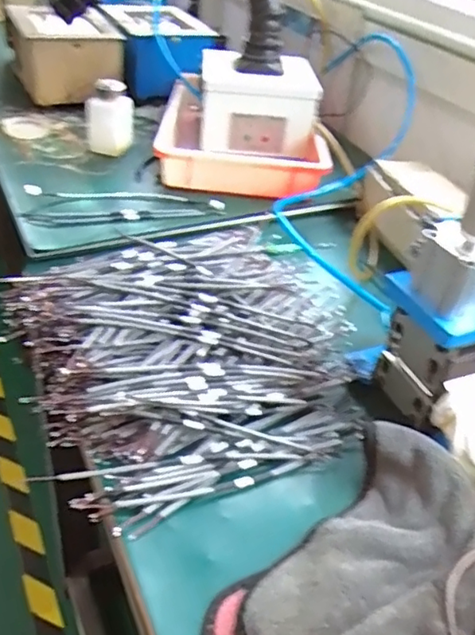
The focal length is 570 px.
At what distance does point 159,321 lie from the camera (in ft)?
1.727

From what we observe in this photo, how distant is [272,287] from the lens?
585 millimetres

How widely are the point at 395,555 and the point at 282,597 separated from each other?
8.8 cm

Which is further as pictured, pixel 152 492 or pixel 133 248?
pixel 133 248

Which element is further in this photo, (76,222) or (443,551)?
(76,222)

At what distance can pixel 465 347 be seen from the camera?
18.03 inches

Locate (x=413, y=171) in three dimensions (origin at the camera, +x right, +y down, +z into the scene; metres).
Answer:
(0.249, -0.206, 0.804)

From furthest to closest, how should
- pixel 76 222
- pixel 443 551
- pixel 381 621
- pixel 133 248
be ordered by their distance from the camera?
1. pixel 76 222
2. pixel 133 248
3. pixel 443 551
4. pixel 381 621

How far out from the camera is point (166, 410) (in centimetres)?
48.0

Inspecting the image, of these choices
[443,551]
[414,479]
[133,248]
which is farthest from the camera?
[133,248]

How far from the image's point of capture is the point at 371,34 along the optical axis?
0.901m

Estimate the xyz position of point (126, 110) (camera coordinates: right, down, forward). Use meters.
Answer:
(-0.169, -0.316, 0.860)

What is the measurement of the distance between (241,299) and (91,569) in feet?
2.577

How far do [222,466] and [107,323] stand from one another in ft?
0.523

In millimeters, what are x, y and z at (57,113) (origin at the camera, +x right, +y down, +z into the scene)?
(-313, -354, 979)

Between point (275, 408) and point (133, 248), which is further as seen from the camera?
point (133, 248)

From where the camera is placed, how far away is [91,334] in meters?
0.505

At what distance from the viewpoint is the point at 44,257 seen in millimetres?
665

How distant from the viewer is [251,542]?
1.477 ft

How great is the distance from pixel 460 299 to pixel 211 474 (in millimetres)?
242

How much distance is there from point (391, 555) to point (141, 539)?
18.2 cm

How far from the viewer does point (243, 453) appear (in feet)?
1.620

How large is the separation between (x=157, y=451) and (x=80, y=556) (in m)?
0.768
